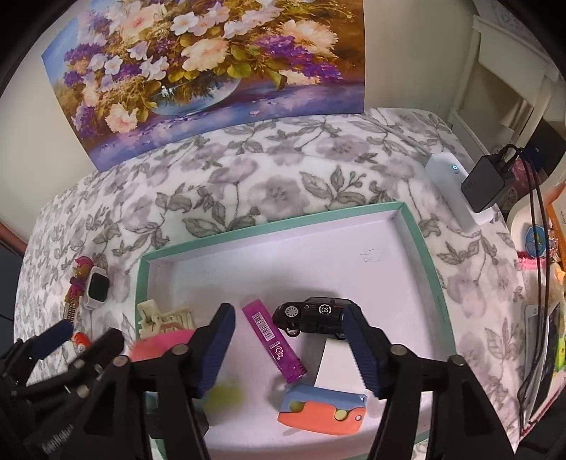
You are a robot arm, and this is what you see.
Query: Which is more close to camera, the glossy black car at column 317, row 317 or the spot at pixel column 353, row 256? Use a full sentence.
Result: Comparing the glossy black car at column 317, row 317 with the spot at pixel column 353, row 256, the nearer to the camera is the glossy black car at column 317, row 317.
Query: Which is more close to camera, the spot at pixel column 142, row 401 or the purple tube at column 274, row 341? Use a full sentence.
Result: Comparing the spot at pixel column 142, row 401 with the purple tube at column 274, row 341, the nearer to the camera is the spot at pixel column 142, row 401.
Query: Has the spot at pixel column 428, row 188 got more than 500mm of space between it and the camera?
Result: No.
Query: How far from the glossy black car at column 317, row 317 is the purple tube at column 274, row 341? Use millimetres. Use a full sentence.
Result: In the real scene, the purple tube at column 274, row 341 and the glossy black car at column 317, row 317 are separated by 45mm, point to point.
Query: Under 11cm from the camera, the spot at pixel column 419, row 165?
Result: No.
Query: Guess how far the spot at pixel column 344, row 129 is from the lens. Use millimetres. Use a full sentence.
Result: The spot at pixel column 344, row 129 is at a depth of 296mm.
